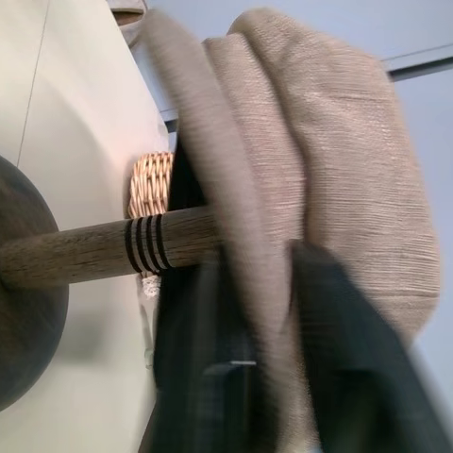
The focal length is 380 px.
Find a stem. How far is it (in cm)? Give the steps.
Position in the image: (101, 247)
Opposite edges: (104, 224), (113, 277)
Size in pixels = sqrt((113 - 104)^2 + (277 - 224)^2) = 54 px
Physical size ≈ 2.1 cm
Distance = focal length * physical size / size in pixels = 380 * 2.1 / 54 = 14.8 cm
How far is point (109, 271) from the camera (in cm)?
14.3
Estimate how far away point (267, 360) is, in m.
0.072
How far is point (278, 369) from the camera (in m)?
0.073
